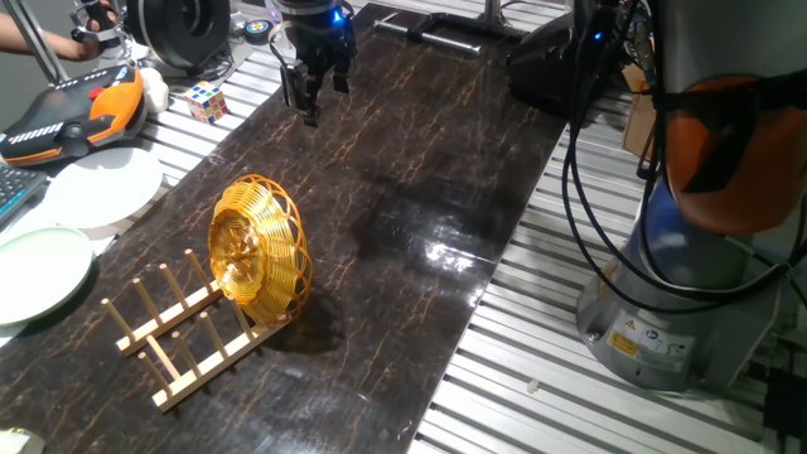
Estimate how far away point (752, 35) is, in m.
0.436
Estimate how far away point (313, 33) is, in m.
0.704
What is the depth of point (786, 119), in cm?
44.7
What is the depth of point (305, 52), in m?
0.725
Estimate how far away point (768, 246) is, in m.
0.495
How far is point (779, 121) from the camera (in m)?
0.448
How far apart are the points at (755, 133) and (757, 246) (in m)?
0.103
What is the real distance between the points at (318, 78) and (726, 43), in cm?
47.5
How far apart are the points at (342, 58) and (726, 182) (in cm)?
50.8
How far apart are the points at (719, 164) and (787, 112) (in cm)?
6.0
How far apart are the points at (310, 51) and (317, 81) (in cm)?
3.9
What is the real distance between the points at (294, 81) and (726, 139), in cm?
48.4
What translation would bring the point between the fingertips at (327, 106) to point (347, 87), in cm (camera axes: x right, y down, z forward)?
2.7, -3.1, 1.6
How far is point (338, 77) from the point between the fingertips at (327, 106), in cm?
4.8
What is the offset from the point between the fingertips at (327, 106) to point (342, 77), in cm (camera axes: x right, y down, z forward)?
2.1, -4.3, 0.6
